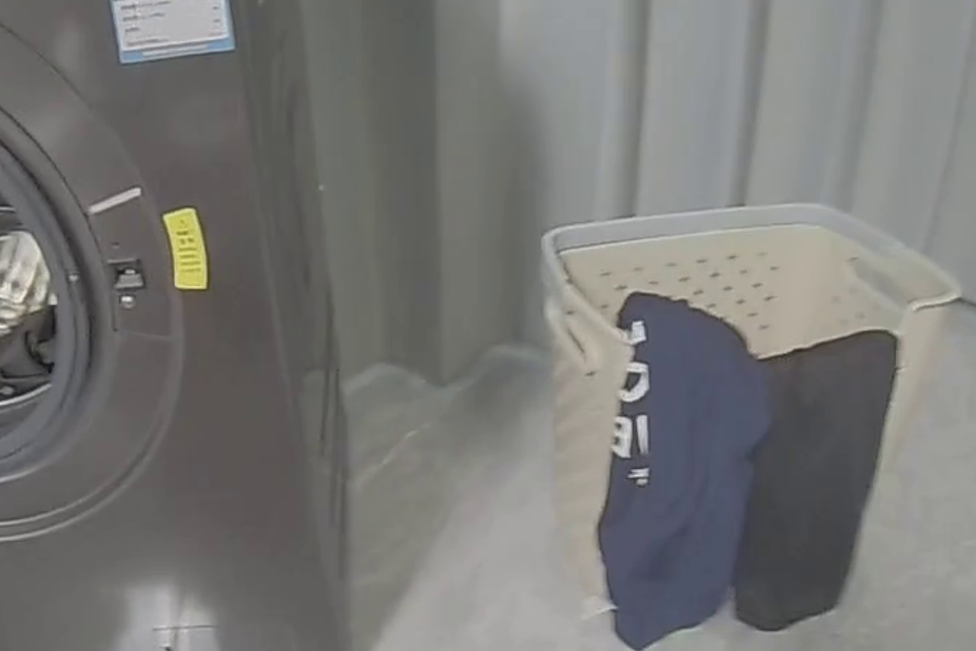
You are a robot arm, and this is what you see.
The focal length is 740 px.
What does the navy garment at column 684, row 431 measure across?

Approx. 110 mm.

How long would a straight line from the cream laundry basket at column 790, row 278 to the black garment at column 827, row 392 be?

Approx. 298 mm.

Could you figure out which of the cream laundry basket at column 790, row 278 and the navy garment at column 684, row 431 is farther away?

The cream laundry basket.

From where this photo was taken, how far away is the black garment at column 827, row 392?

Approx. 580 mm.

